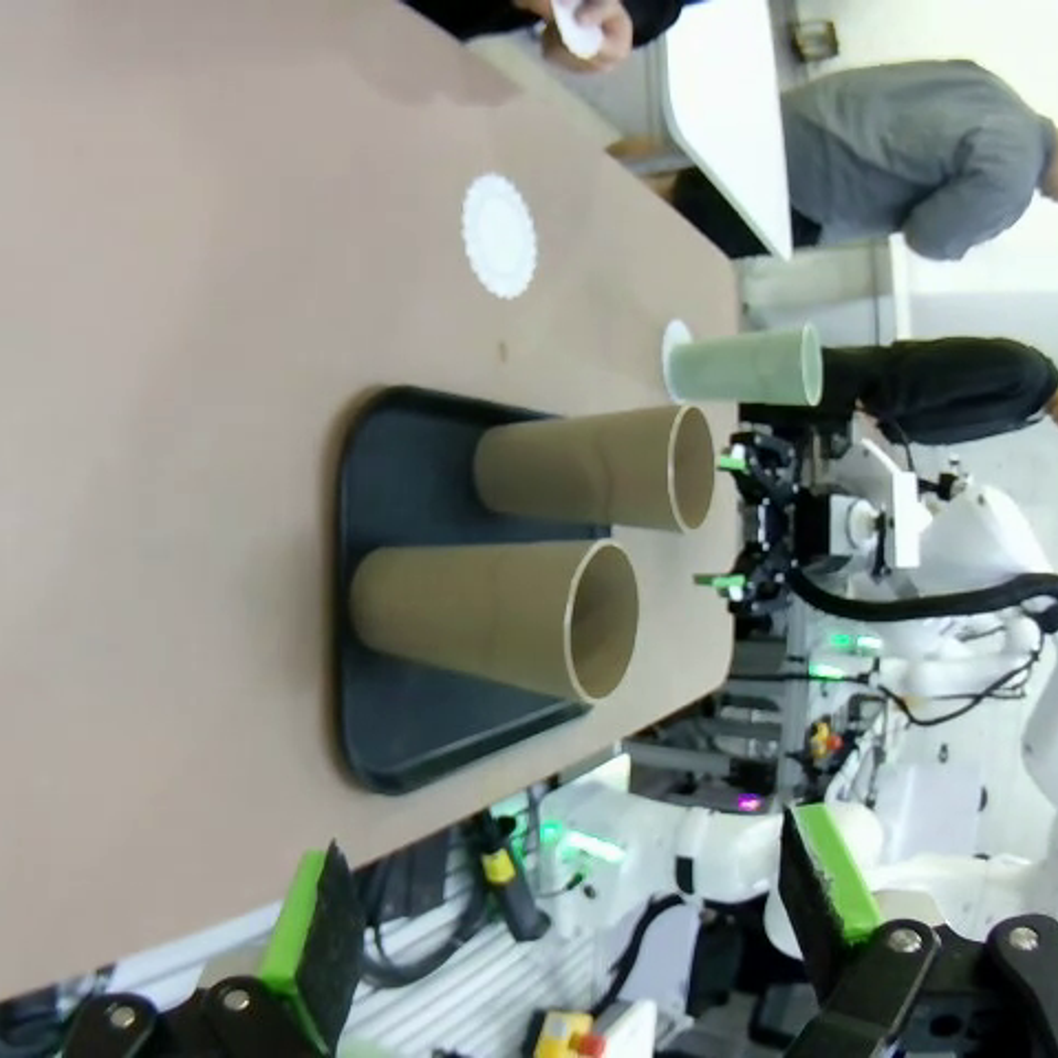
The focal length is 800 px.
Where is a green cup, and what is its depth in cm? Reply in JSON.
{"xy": [743, 364], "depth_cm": 81.4}
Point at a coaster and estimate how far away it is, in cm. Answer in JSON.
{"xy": [677, 351], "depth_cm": 86.7}
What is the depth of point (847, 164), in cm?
141.6
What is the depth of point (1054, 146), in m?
1.292
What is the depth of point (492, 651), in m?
0.406
